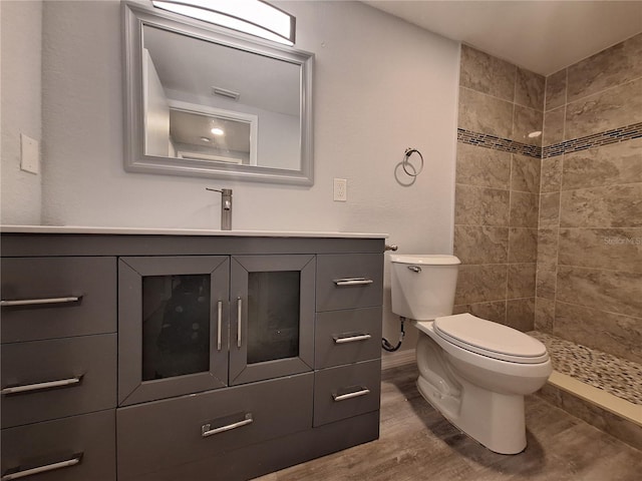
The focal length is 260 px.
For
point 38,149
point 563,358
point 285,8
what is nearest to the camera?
point 38,149

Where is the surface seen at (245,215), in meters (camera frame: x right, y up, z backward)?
(-0.39, 0.13, -1.34)

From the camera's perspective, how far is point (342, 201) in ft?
5.05

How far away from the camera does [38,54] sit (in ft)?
3.29

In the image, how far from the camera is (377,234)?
1062 millimetres

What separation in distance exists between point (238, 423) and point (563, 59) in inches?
122

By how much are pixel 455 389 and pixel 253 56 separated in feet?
6.35

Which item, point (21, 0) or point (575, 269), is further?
point (575, 269)

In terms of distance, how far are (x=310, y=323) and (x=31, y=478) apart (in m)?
0.85

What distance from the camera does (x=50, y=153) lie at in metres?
1.05

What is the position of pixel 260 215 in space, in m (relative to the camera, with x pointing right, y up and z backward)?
(-0.32, 0.13, -1.36)

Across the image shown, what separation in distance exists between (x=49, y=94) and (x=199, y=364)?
3.98ft

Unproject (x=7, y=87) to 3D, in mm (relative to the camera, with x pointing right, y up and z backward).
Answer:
(-1029, 502, -855)

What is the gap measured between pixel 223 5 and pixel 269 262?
1.19 meters

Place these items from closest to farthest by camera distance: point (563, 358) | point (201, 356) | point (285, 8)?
point (201, 356)
point (285, 8)
point (563, 358)

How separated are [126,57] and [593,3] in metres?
2.48

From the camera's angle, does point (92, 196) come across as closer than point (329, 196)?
Yes

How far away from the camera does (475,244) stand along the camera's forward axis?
1898mm

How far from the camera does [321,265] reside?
3.25 feet

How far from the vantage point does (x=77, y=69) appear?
1.07 meters

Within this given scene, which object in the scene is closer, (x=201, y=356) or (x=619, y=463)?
(x=201, y=356)

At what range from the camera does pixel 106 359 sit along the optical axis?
0.74m

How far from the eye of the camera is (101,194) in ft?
3.66
